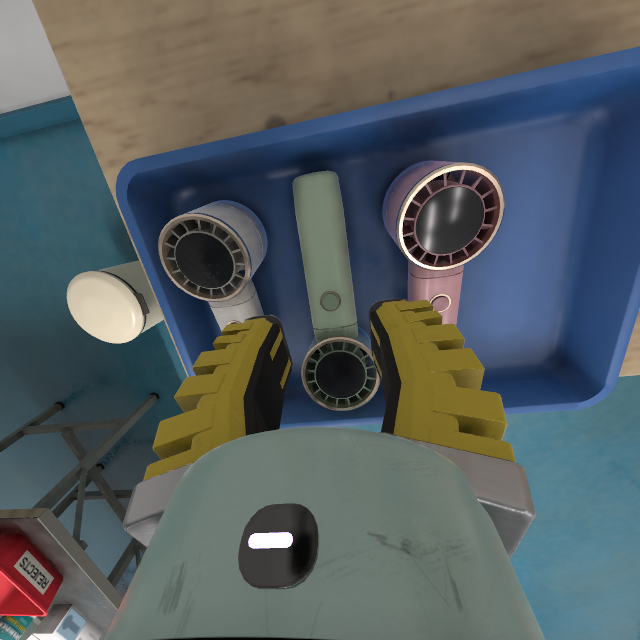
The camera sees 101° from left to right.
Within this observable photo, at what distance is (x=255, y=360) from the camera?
9.5 centimetres

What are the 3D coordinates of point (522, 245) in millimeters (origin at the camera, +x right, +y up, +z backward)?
(145, 53, -186)

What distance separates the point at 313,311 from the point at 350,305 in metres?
0.025

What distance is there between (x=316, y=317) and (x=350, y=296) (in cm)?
2.6

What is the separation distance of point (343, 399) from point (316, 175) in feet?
0.489

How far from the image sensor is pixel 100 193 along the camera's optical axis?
3.465 feet

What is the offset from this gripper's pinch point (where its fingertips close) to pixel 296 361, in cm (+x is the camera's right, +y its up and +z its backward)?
(-2.5, -2.4, -11.9)

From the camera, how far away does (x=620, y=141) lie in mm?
150

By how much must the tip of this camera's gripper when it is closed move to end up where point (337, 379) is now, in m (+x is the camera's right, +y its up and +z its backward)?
(0.008, -0.027, -0.058)

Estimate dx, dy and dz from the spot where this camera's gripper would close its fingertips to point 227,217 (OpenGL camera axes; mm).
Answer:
(-56, 72, -31)

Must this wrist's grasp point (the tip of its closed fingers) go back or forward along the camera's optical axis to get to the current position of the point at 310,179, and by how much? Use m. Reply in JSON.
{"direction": "forward", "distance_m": 0.038}

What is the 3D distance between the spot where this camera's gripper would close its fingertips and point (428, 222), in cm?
8.4

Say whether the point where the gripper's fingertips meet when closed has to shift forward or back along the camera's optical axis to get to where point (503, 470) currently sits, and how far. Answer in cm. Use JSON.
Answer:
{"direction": "back", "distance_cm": 7.0}

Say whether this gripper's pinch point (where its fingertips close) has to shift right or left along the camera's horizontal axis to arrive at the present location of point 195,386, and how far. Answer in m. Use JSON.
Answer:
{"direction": "left", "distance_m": 0.044}

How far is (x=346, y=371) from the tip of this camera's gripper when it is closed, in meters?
0.061

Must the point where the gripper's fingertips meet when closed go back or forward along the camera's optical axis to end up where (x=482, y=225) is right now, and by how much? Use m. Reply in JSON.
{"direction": "forward", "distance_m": 0.019}

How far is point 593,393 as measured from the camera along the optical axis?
188 mm

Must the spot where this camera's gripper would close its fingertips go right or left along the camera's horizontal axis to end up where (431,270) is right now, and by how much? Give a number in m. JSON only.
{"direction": "right", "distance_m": 0.060}

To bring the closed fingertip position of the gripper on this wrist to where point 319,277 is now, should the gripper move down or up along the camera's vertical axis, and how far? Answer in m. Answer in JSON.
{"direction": "up", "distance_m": 0.040}

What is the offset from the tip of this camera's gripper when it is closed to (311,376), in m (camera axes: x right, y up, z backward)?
(-0.010, -0.026, -0.066)
